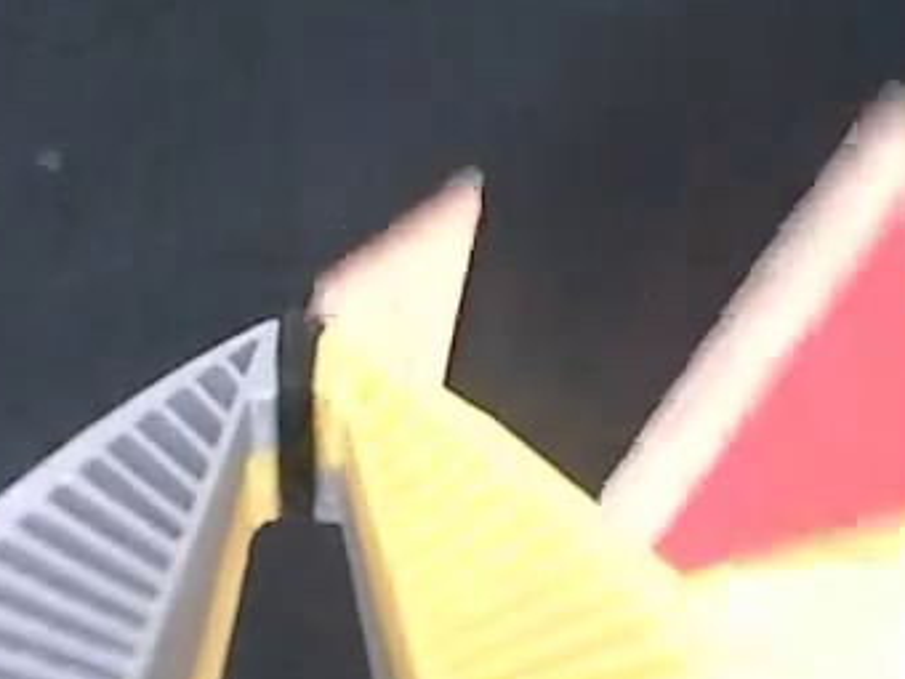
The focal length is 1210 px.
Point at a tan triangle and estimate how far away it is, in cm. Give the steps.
Position in the image: (397, 291)
Edge pixels: (352, 255), (464, 279)
Span in pixels = √((464 − 352)² + (279 − 255)²) = 115 px
Physical span ≈ 2.0 cm
Depth = focal length × physical span / span in pixels = 1210 × 2.0 / 115 = 21.0 cm
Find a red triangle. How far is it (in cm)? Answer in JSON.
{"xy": [834, 451], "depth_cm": 22.5}
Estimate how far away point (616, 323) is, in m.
0.21
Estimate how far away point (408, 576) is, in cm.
9.5
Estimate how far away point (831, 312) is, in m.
0.22
